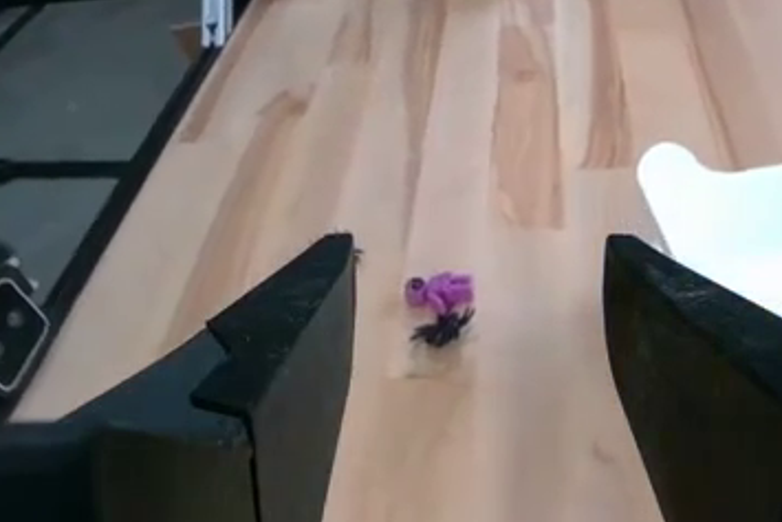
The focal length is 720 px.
- the white tray at 763,212 z distance from camera: 0.34m
- lateral correction for the white tray at 763,212: right: 0.15m
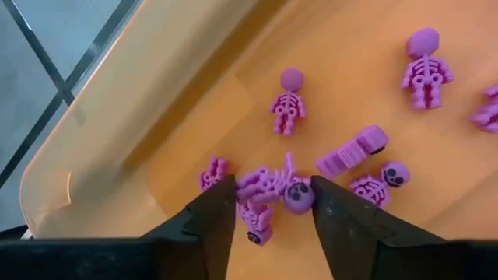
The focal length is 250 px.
- the ribbed purple skeleton at 268,187 z distance from camera: 0.12m
- lateral correction for the glossy orange tray at 101,148: left: 0.09m
